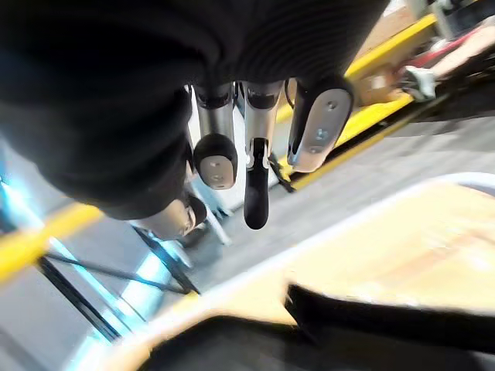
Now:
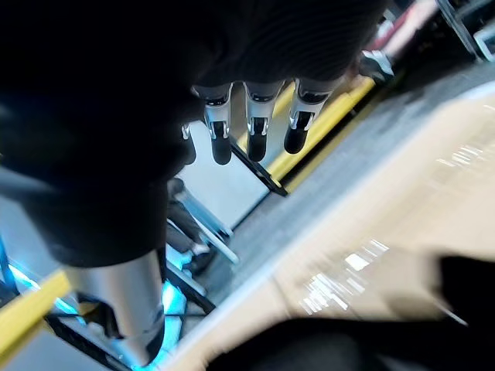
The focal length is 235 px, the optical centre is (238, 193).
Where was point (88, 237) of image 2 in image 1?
on the gripper
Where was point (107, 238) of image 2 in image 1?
on the gripper
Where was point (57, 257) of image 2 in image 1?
on the gripper
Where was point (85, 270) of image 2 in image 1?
on the gripper
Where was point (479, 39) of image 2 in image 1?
out of view
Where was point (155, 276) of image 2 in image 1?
on the gripper
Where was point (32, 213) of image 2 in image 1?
on the gripper
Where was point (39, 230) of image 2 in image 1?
on the gripper
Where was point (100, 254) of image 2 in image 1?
on the gripper
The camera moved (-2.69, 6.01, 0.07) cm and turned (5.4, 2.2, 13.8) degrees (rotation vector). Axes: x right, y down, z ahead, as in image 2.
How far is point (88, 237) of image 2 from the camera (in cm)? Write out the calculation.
Same point in image 1: it moves with the camera, so can't triangulate
Depth by eye ≈ 6.6 cm
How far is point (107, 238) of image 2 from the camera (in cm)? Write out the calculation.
Same point in image 1: it moves with the camera, so can't triangulate
Depth by eye ≈ 6.8 cm
